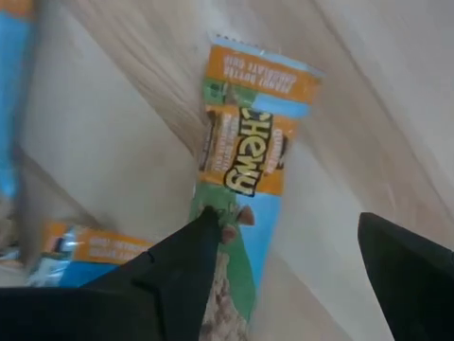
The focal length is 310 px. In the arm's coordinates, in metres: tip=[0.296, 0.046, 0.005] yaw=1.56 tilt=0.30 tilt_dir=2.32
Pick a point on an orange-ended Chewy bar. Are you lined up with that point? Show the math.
Orange-ended Chewy bar: pixel (239, 180)
Spot straight below the gripper: (274, 209)
Error right in the picture ≈ -0.017 m
Error up in the picture ≈ 0.016 m
Picture right, in the arm's axes = (cos(yaw), sin(yaw)) = (cos(1.56), sin(1.56)) = (0.011, 1.000)
Picture up, in the arm's axes = (-sin(yaw), cos(yaw)) = (-1.000, 0.011)
Move = error right * picture right + error up * picture up = -0.017 * (0.011, 1.000) + 0.016 * (-1.000, 0.011) = (-0.016, -0.017) m
New position = tip + move = (0.296, 0.046) + (-0.016, -0.017) = (0.280, 0.029) m
Length of the move = sqrt((-0.016)^2 + (-0.017)^2) = 0.023 m
Lined up (within 0.02 m)? 0.023 >= 0.02, so no
